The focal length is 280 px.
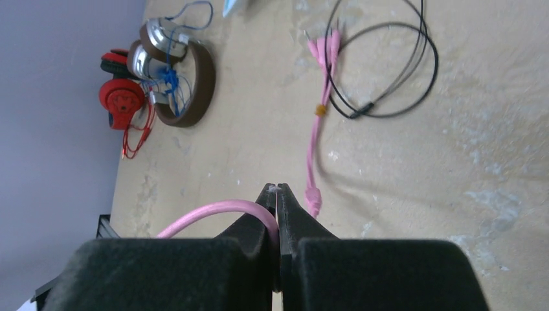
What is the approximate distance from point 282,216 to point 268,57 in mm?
308

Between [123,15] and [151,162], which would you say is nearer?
[151,162]

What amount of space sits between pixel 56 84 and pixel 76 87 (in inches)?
1.43

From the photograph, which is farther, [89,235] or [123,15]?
[89,235]

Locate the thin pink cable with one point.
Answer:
(210, 211)

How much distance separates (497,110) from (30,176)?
2.791ft

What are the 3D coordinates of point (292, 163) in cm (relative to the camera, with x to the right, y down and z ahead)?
(1.5, 0.4, 32.1)

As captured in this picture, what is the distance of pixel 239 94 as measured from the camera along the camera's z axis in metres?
0.398

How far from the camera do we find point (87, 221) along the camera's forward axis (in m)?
0.737

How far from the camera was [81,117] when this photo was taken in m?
0.680

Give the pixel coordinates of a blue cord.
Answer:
[171,79]

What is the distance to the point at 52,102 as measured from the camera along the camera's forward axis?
2.082 feet

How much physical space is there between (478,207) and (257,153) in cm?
23.9

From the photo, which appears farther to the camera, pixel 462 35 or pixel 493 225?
pixel 462 35

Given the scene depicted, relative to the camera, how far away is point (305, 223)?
90 millimetres

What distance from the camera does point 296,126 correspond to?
32.2 centimetres

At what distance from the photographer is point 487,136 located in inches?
7.84

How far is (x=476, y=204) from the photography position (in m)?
0.200

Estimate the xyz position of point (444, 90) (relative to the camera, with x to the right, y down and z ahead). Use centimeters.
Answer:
(13.0, -5.5, 22.1)
